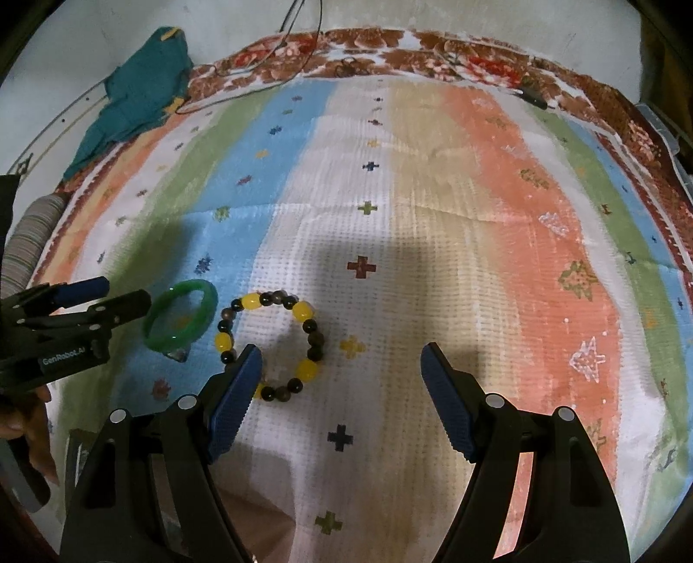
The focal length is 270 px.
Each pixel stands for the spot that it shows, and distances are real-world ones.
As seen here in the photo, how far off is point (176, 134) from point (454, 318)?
55.5 cm

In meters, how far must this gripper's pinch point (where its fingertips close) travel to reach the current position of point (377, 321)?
0.045

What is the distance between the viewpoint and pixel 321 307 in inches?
6.95

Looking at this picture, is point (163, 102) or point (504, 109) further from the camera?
point (163, 102)

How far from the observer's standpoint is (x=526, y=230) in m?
0.193

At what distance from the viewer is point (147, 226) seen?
0.820 feet

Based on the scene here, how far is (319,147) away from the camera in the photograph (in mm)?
280

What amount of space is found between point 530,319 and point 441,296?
7.1cm

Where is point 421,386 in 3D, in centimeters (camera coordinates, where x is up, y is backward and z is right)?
(-6.1, -14.5, 4.5)

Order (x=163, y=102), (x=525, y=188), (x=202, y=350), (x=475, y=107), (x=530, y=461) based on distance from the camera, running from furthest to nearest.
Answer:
(x=163, y=102) > (x=475, y=107) > (x=525, y=188) > (x=202, y=350) > (x=530, y=461)

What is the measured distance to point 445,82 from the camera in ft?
1.309

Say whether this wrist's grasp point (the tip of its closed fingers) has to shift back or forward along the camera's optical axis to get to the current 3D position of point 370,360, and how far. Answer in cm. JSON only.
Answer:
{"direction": "forward", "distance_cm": 2.7}

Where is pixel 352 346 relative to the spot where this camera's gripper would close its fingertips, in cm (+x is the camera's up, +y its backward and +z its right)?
(-0.3, -3.2, 0.3)

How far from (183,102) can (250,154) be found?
523 mm

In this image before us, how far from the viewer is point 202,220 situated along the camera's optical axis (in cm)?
24.0

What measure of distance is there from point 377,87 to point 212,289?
0.441 metres

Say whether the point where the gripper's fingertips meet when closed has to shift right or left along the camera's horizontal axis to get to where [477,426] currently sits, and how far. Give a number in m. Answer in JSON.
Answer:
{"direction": "right", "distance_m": 0.039}

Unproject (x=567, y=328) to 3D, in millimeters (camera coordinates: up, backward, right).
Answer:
(-35, -149, 168)

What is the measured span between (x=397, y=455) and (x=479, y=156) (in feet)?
0.981

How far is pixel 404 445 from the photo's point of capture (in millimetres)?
127

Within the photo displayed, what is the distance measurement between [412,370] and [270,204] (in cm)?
18.7

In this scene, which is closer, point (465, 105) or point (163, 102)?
point (465, 105)

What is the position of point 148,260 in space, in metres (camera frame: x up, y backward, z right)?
(0.023, -0.222, -0.206)

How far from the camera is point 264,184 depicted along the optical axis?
254 millimetres

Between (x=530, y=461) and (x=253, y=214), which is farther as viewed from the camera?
(x=253, y=214)

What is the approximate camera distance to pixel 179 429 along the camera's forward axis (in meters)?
0.057

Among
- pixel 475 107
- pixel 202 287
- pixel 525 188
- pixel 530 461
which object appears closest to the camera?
pixel 530 461
